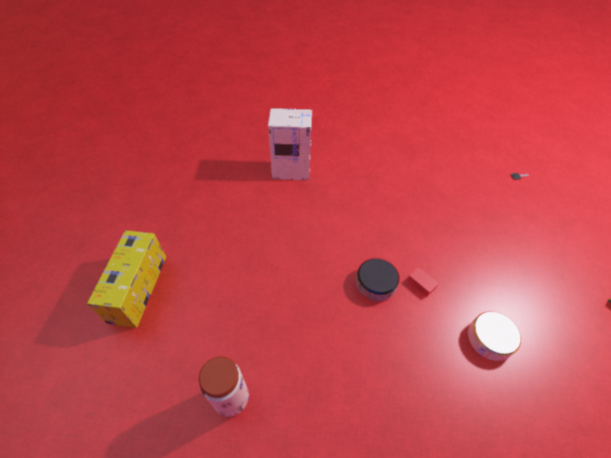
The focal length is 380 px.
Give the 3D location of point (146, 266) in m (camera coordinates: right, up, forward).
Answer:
(-0.307, -0.073, 0.725)

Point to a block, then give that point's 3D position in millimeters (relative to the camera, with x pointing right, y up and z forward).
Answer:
[422, 281], at (237, -107, 760)

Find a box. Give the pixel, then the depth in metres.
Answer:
(290, 143), 0.865 metres

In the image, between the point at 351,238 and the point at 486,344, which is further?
the point at 351,238

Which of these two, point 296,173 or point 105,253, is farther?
point 296,173

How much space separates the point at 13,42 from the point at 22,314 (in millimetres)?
1166

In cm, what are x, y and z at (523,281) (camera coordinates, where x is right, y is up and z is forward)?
(45.9, -10.9, 78.9)

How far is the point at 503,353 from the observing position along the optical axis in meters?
0.661

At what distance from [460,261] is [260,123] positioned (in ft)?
2.184

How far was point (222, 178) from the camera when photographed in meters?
0.957

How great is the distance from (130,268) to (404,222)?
0.592 metres

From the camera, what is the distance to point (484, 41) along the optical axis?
4.646 feet

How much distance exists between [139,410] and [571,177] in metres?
1.121

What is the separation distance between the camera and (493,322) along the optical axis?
27.37 inches

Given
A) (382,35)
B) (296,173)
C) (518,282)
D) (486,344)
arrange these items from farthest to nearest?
(382,35), (296,173), (518,282), (486,344)

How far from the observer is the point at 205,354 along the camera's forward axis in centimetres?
68.5

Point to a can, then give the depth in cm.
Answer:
(377, 279), 74.7 cm

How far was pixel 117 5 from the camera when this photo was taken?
155.5 centimetres

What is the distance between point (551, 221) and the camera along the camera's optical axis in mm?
888

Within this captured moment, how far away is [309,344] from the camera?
0.699m
